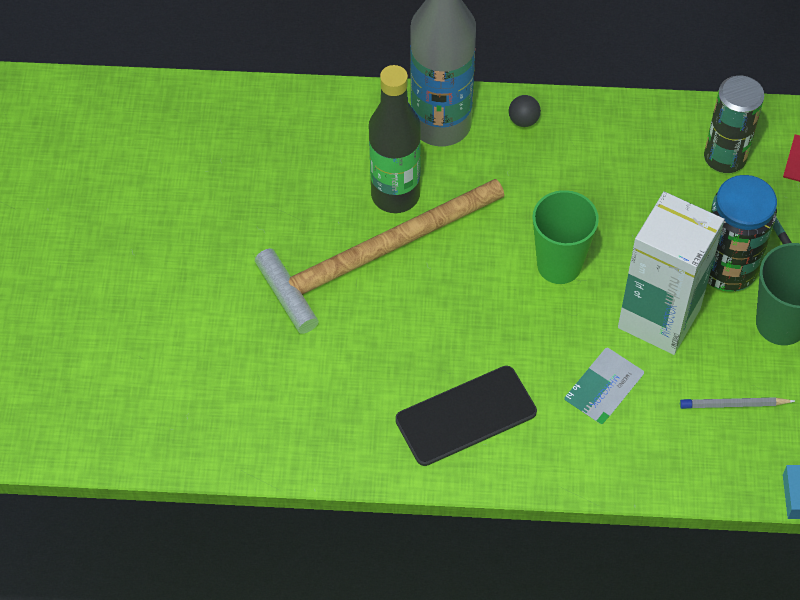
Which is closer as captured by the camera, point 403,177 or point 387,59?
point 403,177

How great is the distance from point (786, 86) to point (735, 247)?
1184mm

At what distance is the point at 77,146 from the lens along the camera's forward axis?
2.253 meters

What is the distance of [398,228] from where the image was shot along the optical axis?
2158 mm

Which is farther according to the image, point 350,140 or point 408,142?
point 350,140

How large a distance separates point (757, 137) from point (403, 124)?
0.478 meters

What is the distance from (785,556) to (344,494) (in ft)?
3.153

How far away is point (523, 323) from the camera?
83.46 inches

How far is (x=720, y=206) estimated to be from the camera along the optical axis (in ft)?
6.645

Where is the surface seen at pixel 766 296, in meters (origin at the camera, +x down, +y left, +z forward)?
(-0.004, -0.408, 2.025)

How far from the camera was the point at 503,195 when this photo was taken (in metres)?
2.194

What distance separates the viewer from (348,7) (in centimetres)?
325.3

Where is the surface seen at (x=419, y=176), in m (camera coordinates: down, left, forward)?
(-0.147, -0.023, 2.170)

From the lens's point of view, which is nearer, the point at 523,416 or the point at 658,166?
the point at 523,416

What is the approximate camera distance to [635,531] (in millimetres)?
2733

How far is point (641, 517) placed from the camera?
200.0 centimetres

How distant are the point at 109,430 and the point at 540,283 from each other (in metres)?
0.530
